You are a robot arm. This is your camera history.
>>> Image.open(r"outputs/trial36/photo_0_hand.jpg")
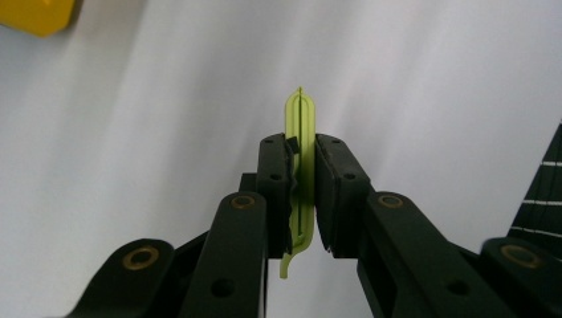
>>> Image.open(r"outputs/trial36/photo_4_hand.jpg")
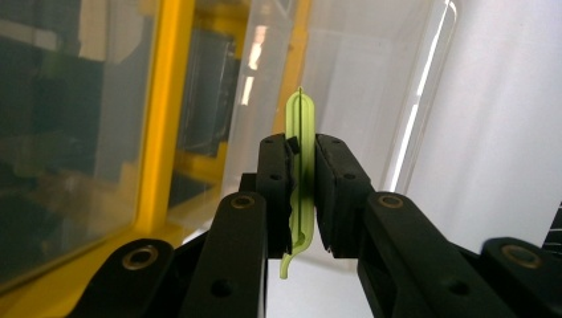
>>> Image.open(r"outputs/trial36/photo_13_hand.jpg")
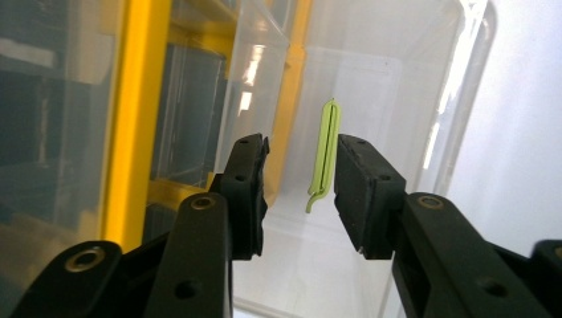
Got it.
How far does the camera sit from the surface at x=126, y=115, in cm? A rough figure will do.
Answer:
Around 10cm
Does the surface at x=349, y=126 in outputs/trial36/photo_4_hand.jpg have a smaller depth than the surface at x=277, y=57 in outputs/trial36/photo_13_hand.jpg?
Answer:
Nope
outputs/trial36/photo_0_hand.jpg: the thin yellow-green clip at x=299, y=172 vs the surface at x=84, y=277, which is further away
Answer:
The surface at x=84, y=277
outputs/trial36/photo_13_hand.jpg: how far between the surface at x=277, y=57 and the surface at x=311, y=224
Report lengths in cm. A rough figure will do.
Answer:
Around 17cm
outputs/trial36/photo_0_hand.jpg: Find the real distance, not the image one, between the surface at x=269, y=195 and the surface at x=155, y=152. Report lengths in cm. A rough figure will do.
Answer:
Around 12cm
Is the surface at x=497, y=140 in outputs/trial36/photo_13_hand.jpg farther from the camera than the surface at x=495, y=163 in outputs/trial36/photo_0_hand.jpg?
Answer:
Yep
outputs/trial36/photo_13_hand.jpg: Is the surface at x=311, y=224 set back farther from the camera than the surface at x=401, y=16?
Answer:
Yep
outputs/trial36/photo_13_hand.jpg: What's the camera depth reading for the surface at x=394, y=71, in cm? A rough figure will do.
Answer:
Around 27cm
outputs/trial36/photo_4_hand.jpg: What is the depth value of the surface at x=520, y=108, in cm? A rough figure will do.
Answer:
Around 27cm
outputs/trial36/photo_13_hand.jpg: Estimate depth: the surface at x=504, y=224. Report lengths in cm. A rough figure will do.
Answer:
Around 26cm
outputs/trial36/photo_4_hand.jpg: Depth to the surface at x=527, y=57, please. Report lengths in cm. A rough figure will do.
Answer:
Around 26cm
